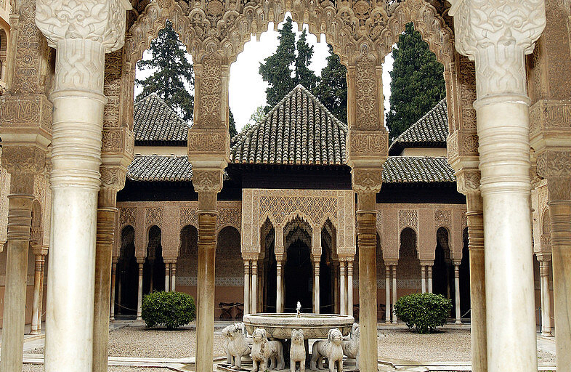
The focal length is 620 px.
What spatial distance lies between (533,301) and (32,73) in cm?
476

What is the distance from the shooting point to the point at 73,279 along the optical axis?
11.9 ft

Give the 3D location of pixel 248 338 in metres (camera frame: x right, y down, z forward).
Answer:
(-0.77, 3.20, 13.08)

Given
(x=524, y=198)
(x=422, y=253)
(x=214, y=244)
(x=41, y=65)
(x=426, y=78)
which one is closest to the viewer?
(x=524, y=198)

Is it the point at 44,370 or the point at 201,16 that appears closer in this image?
the point at 44,370

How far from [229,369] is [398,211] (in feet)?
40.2

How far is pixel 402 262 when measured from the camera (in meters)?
25.7

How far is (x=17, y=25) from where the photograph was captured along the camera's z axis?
578cm

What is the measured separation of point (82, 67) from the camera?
3.82 m

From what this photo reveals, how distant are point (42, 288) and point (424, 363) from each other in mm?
15317

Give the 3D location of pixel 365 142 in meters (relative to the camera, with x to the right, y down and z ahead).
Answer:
(0.89, -0.49, 6.83)

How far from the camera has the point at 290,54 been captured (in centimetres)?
3704

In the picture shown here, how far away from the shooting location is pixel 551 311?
23.2 metres

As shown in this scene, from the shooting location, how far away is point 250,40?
7006 mm

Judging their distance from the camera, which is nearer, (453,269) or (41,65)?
(41,65)

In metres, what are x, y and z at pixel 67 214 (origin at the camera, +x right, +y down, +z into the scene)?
(-1.30, 0.17, 3.68)

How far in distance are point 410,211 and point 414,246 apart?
12.6 ft

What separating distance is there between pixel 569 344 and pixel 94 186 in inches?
165

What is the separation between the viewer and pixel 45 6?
12.5 ft

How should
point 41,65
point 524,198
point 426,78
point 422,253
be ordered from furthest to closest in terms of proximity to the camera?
point 426,78
point 422,253
point 41,65
point 524,198

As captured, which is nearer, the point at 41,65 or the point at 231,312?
the point at 41,65

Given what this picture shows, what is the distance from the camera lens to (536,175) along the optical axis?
21.3 feet

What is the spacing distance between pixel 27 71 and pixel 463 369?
10.5m
